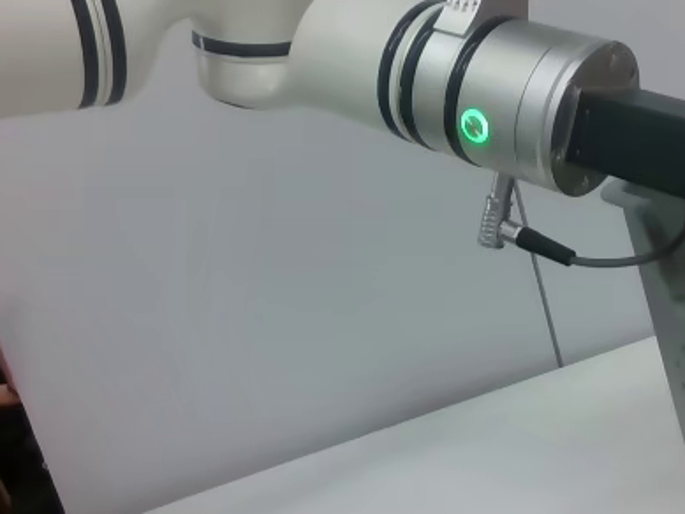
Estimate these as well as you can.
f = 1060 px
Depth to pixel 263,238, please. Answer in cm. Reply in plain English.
The distance from the camera to pixel 263,238 is 80.6 centimetres.

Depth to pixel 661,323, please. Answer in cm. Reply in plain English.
The distance from the camera to pixel 661,323 is 45.3 centimetres.

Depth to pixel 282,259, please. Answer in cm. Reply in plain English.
The distance from the camera to pixel 282,259 is 81.1 centimetres.

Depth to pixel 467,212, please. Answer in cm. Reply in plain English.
The distance from the camera to pixel 467,212 is 82.4 centimetres.

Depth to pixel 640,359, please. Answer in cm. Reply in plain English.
The distance from the camera to pixel 640,359 is 80.8 centimetres.

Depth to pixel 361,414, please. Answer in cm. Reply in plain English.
The distance from the camera to pixel 361,414 is 83.7 centimetres.

